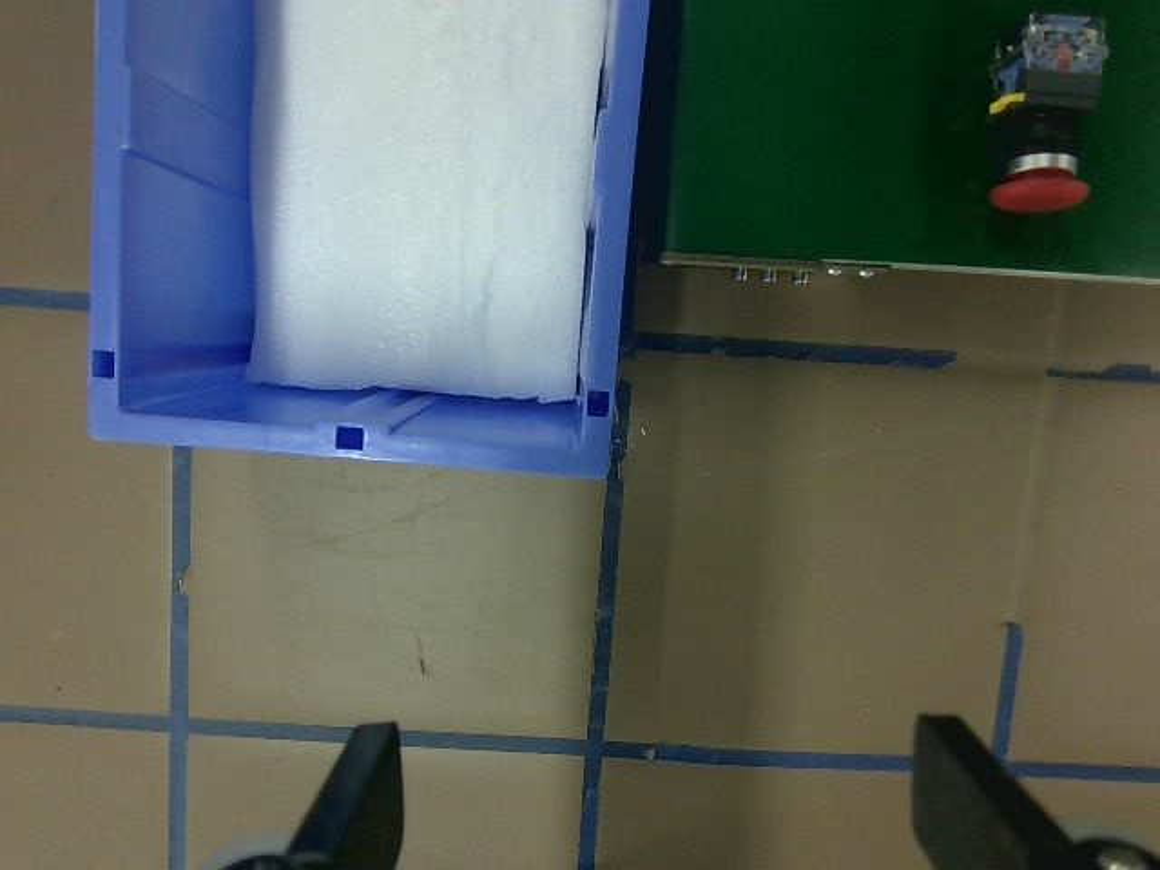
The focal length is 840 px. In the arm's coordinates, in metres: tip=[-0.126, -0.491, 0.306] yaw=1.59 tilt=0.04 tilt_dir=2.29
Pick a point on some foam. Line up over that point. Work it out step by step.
Foam: at (421, 176)
Spot straight below the gripper: (593, 493)
Gap right in the picture: about -0.085 m
Gap up in the picture: about 0.167 m
Picture right, in the arm's axes = (cos(yaw), sin(yaw)) = (cos(1.59), sin(1.59)) = (-0.019, 1.000)
Picture up, in the arm's axes = (-sin(yaw), cos(yaw)) = (-1.000, -0.019)
Move = gap right * picture right + gap up * picture up = -0.085 * (-0.019, 1.000) + 0.167 * (-1.000, -0.019) = (-0.165, -0.088) m
Goal = tip + move = (-0.126, -0.491) + (-0.165, -0.088) = (-0.291, -0.579) m
Length of the move = sqrt((-0.165)^2 + (-0.088)^2) = 0.187 m
Lined up before the move (within 0.02 m)? 0.187 >= 0.02, so no
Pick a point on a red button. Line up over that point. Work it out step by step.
Red button: at (1037, 191)
Spot straight below the gripper: (593, 493)
Gap right in the picture: about 0.193 m
Gap up in the picture: about 0.144 m
Picture right, in the arm's axes = (cos(yaw), sin(yaw)) = (cos(1.59), sin(1.59)) = (-0.019, 1.000)
Picture up, in the arm's axes = (-sin(yaw), cos(yaw)) = (-1.000, -0.019)
Move = gap right * picture right + gap up * picture up = 0.193 * (-0.019, 1.000) + 0.144 * (-1.000, -0.019) = (-0.148, 0.190) m
Goal = tip + move = (-0.126, -0.491) + (-0.148, 0.190) = (-0.274, -0.301) m
Length of the move = sqrt((-0.148)^2 + 0.190^2) = 0.241 m
Lined up before the move (within 0.02 m)? 0.241 >= 0.02, so no
